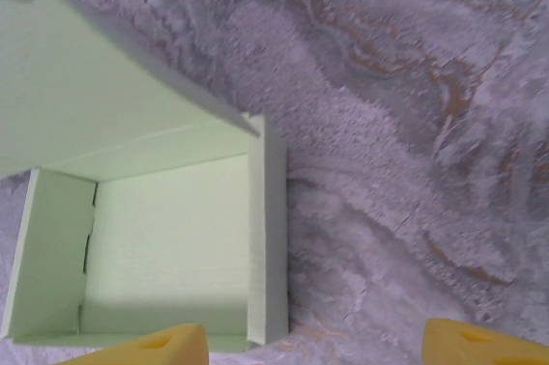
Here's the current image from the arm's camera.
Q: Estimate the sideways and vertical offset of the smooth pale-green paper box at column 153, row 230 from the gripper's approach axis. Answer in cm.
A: Shift 9.7 cm left and 4.6 cm down.
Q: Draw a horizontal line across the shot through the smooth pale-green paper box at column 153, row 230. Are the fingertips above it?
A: No.
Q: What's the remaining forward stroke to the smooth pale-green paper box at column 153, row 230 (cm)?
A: 13.2 cm more.
